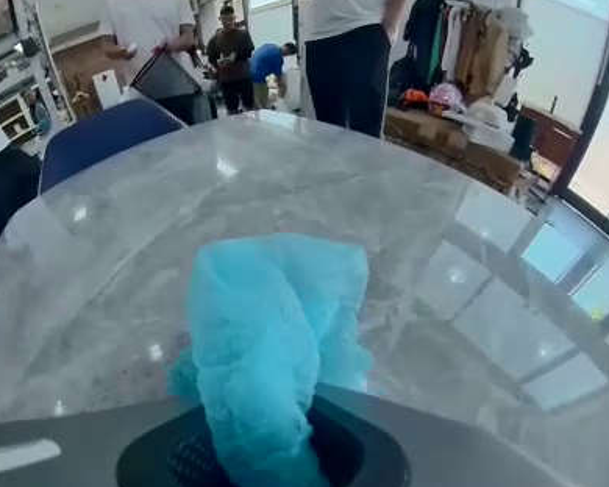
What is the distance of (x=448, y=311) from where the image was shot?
5.88 inches

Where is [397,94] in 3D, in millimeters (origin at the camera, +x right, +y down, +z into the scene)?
(776, -1222, 1755)

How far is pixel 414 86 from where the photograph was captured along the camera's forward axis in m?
1.939

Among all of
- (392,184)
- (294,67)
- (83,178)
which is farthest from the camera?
(294,67)

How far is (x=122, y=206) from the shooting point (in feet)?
0.784

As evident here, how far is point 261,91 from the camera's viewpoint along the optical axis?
3059 mm

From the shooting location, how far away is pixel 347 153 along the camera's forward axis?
13.12 inches

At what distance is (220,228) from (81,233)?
17.8cm

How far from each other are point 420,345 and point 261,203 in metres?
0.186

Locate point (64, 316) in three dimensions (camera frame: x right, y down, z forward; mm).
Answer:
(-188, 54, 127)

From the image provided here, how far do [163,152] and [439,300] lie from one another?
1.490ft

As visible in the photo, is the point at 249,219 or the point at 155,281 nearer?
the point at 155,281

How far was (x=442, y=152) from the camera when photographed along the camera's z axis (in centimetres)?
141.5

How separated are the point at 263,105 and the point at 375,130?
2.817 m

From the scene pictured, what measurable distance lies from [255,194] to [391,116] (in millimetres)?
1708

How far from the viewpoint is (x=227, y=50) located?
227.1 cm

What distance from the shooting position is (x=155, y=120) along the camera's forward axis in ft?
1.481

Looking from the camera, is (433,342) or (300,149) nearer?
(433,342)

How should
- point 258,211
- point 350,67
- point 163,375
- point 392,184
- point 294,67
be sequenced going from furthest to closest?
point 294,67 > point 350,67 > point 392,184 > point 258,211 > point 163,375

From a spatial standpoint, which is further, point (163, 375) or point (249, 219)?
point (249, 219)

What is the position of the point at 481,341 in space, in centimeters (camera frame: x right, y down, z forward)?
(11.9, 6.2, 13.2)

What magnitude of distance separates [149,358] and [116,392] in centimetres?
2.9

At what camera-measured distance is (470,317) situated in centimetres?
14.5
